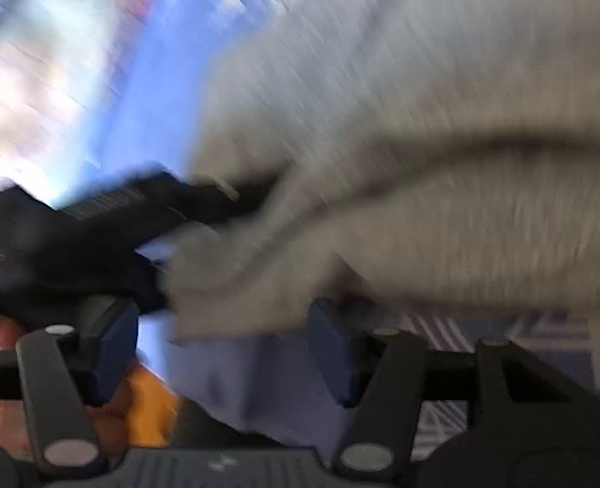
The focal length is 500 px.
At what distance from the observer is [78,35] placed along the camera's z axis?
0.92 meters

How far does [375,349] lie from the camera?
0.10 m

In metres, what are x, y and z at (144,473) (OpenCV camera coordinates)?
(-0.018, 0.028, 0.055)

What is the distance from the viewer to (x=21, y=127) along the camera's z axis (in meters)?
0.87

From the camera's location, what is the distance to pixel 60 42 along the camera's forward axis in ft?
2.98

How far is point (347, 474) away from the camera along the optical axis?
5.9 centimetres

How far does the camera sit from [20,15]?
34.58 inches

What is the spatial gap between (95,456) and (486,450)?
5.1 cm

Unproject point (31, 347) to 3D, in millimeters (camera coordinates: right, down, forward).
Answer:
(-49, 20, 83)

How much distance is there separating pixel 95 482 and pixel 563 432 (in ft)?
0.21

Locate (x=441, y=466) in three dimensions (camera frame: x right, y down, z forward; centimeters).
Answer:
(1.9, 2.9, 5.9)

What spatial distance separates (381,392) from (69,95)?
3.298ft

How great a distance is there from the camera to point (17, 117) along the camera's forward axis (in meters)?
0.86

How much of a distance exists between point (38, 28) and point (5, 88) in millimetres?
154

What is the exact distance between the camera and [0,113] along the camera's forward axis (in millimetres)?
852

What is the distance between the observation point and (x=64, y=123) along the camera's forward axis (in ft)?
2.94
